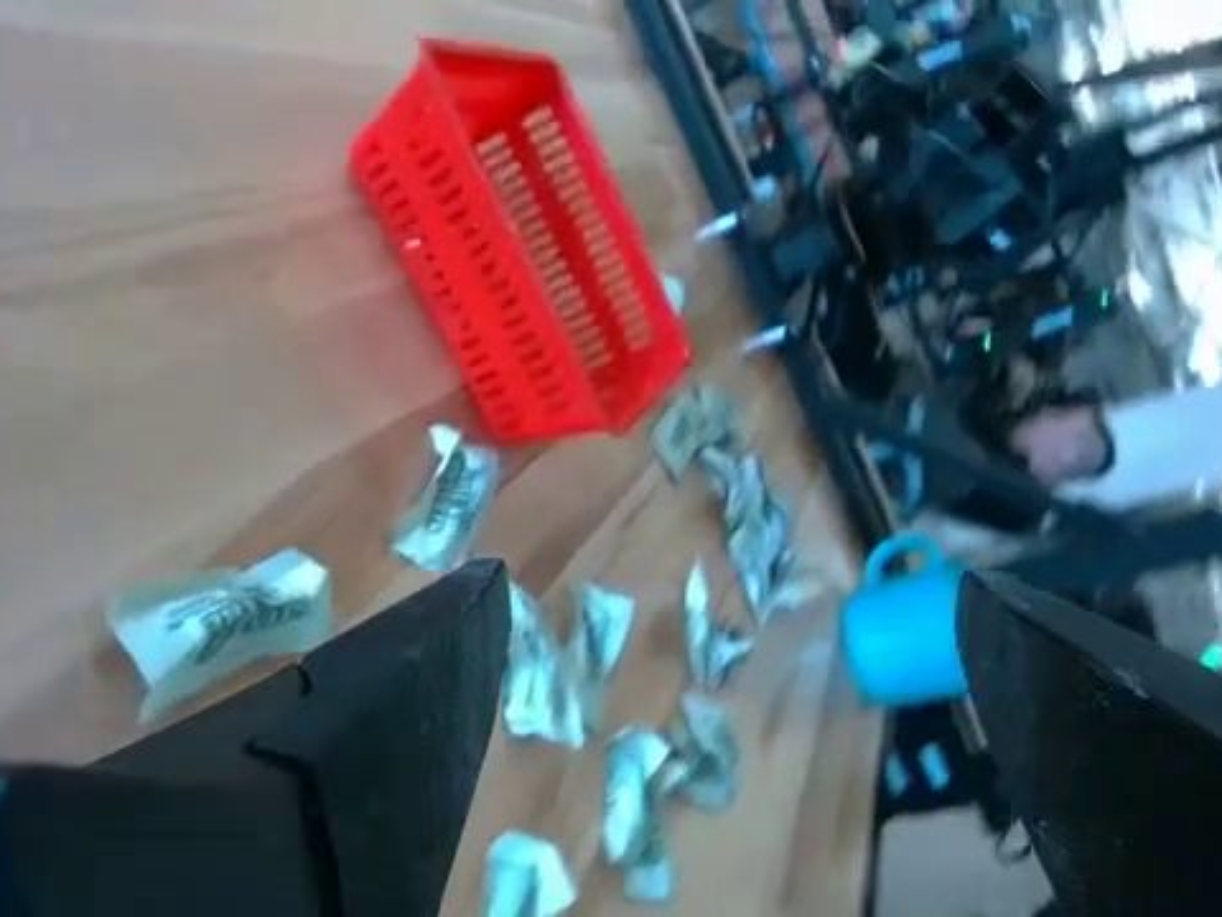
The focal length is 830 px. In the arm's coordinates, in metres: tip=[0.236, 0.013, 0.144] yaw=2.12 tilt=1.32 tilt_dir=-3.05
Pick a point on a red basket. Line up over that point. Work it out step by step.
Red basket: pixel (474, 164)
Going straight down, the gripper lands at: (61, 804)
Offset right in the image ≈ 0.008 m
Offset up in the image ≈ 0.211 m
Image right, in the arm's axes = (cos(yaw), sin(yaw)) = (cos(2.12), sin(2.12)) = (-0.522, 0.853)
Image up, in the arm's axes = (-sin(yaw), cos(yaw)) = (-0.853, -0.522)
Move = offset right × image right + offset up × image up = 0.008 × (-0.522, 0.853) + 0.211 × (-0.853, -0.522) = (-0.184, -0.103) m
Target = tip + move = (0.236, 0.013) + (-0.184, -0.103) = (0.052, -0.090) m
Distance to move = √((-0.184)² + (-0.103)²) = 0.211 m
Lined up before the move (within 0.02 m)? 0.211 ≥ 0.02, so no
